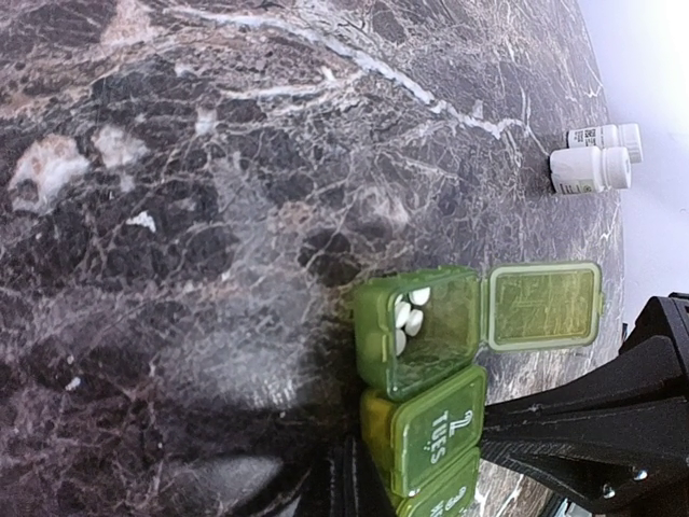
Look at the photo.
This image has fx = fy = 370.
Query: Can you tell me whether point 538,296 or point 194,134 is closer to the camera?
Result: point 194,134
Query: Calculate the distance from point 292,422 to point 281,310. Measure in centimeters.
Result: 3.0
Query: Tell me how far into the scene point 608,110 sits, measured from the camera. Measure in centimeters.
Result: 42.4
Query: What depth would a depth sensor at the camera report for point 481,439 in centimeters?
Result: 10.6
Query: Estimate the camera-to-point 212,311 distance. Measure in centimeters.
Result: 7.5
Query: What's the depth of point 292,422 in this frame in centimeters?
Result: 8.8
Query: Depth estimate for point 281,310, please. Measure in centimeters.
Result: 8.7
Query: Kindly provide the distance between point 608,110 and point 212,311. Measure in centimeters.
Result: 59.5
